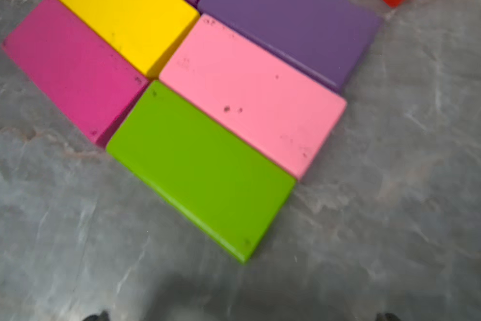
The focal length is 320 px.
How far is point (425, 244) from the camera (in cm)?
10.5
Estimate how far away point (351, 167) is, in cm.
11.4
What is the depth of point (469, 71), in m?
0.12
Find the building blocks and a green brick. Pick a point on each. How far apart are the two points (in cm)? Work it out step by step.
Building blocks: at (254, 92), depth: about 11.0 cm
Green brick: at (202, 167), depth: about 10.5 cm
Gap in the image plane: about 2.9 cm
Depth gap = 11.0 - 10.5 = 0.5 cm
Straight-line distance = sqrt(gap in the image plane^2 + depth gap^2) = sqrt(2.9^2 + 0.5^2) = 2.9 cm
